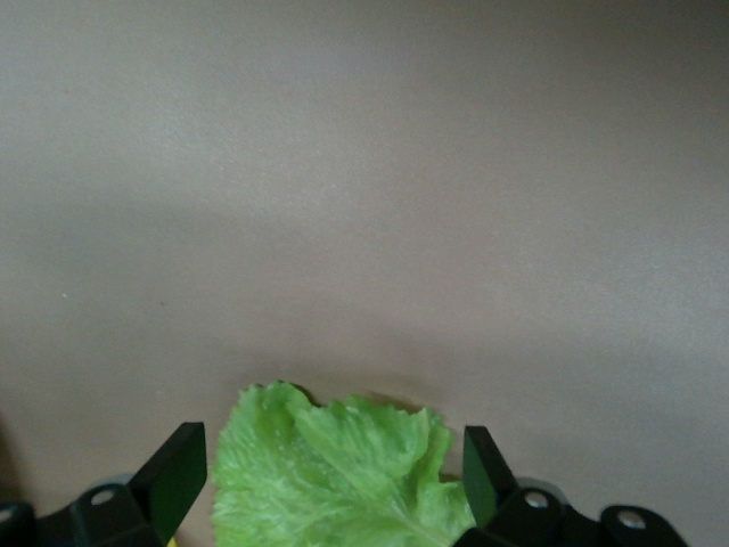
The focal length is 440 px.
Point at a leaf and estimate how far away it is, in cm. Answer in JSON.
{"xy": [340, 473], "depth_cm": 19.7}
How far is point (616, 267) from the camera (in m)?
0.195
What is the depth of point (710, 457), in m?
0.195
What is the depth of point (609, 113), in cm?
19.3
